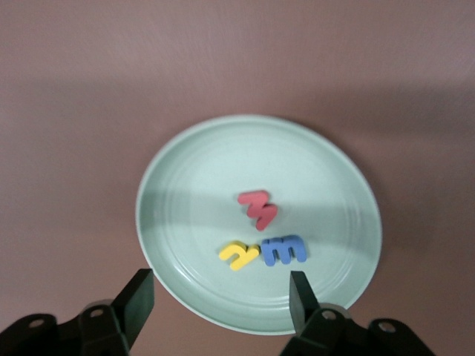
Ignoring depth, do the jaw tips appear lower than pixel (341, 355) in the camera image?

no

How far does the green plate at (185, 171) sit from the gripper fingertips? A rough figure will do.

about 11 cm

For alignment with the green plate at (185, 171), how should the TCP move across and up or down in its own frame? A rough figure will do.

4 cm left, then 6 cm up

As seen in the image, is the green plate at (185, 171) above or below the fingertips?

above

